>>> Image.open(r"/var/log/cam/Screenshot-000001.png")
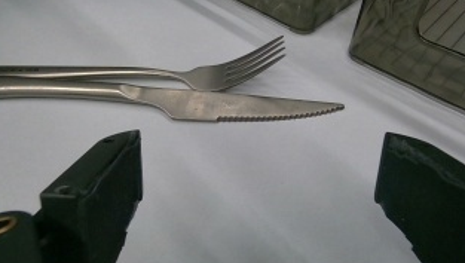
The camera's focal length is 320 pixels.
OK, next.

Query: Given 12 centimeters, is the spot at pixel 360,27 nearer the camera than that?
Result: no
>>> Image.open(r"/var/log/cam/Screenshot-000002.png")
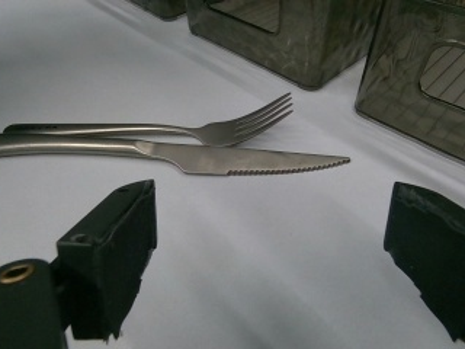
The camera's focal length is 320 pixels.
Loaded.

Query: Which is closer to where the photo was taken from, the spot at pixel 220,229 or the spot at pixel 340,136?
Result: spot at pixel 220,229
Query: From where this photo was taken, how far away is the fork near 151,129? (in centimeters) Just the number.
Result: 20.5
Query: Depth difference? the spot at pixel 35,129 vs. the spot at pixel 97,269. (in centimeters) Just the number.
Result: 14.8
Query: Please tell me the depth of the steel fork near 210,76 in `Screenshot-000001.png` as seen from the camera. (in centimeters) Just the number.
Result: 19.5
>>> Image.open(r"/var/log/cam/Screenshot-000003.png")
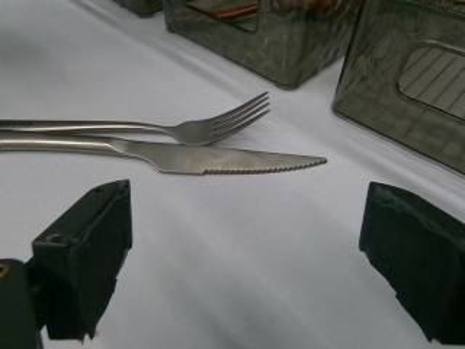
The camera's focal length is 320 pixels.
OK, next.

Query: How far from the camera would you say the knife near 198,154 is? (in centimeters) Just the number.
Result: 18.6
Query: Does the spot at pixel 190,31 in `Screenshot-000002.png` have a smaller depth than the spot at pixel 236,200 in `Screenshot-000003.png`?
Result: no
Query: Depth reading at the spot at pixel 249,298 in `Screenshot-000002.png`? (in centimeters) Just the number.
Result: 13.4
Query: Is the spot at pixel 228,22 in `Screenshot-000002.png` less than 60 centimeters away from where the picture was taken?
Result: yes
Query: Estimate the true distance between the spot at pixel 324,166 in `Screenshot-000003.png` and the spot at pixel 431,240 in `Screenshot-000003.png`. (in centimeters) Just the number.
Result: 11.4
